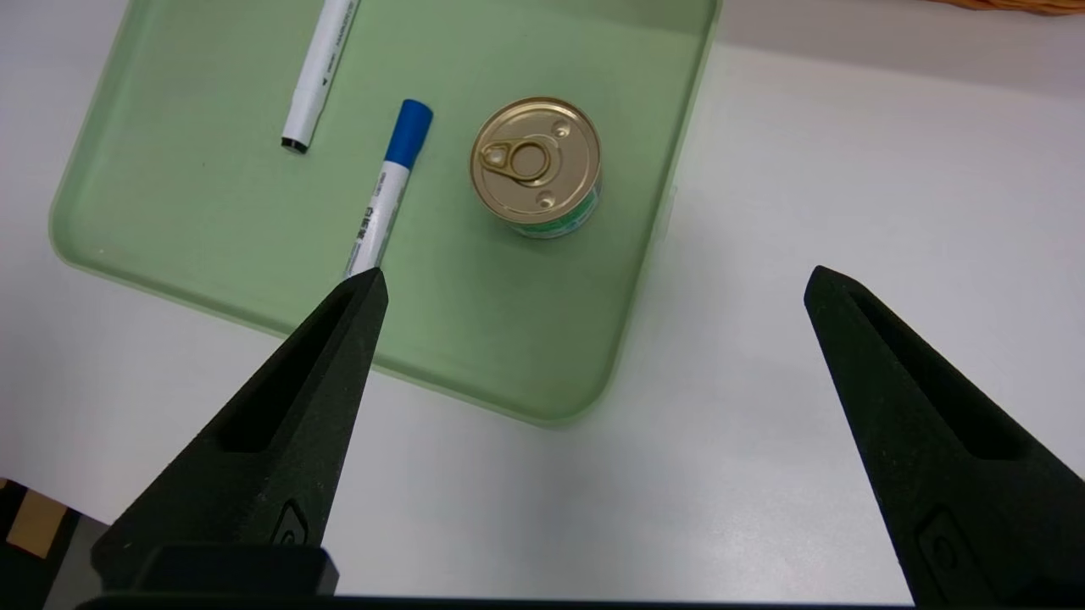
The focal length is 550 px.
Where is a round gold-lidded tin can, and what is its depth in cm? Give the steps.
Location: (536, 166)
Edge pixels: (470, 168), (600, 168)
Size in the image = 600 − 470 = 130 px
Real size ≈ 6.5 cm
Depth = focal length × real size ÷ size in the image = 550 × 6.5 ÷ 130 = 27.5 cm
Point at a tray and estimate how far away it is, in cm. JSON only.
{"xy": [205, 217], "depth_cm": 34.6}
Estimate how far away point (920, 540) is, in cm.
7.8
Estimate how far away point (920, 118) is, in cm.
27.6
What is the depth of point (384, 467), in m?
0.302
